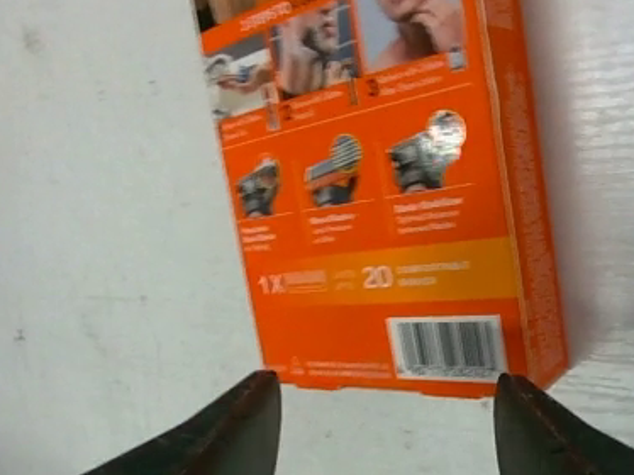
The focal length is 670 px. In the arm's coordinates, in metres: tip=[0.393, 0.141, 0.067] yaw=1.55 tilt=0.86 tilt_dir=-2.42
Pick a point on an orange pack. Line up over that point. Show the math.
Orange pack: pixel (367, 73)
Spot straight below the gripper: (455, 337)
Offset right in the picture: about -0.028 m
Offset up in the picture: about 0.065 m
Picture right, in the arm's axes = (cos(yaw), sin(yaw)) = (cos(1.55), sin(1.55)) = (0.021, 1.000)
Picture up, in the arm's axes = (-sin(yaw), cos(yaw)) = (-1.000, 0.021)
Move = offset right * picture right + offset up * picture up = -0.028 * (0.021, 1.000) + 0.065 * (-1.000, 0.021) = (-0.066, -0.027) m
New position = tip + move = (0.393, 0.141) + (-0.066, -0.027) = (0.327, 0.114) m
Distance to move = sqrt((-0.066)^2 + (-0.027)^2) = 0.071 m
Lined up already (within 0.02 m)? 0.071 >= 0.02, so no
